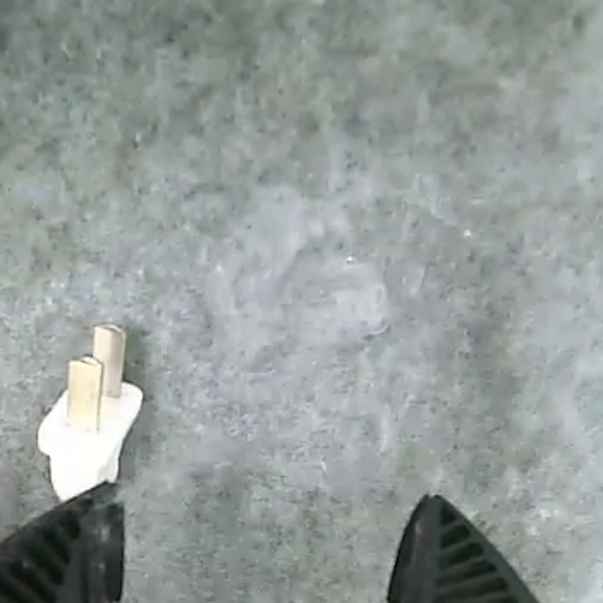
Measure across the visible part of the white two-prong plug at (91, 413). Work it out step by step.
True span: about 1.6 cm
Endpoints: (57, 402), (130, 427)
Span in the image = sqrt((130 - 57)^2 + (427 - 402)^2) = 77 px
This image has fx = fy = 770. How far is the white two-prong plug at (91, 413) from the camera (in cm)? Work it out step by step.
Distance from the camera = focal length * true span / span in the image = 770 * 1.6 / 77 = 16.0 cm
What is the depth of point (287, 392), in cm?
16.1
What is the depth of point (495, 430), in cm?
16.5
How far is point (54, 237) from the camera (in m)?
0.149
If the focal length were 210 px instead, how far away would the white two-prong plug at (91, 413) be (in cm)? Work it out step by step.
Distance from the camera = focal length * true span / span in the image = 210 * 1.6 / 77 = 4.4 cm
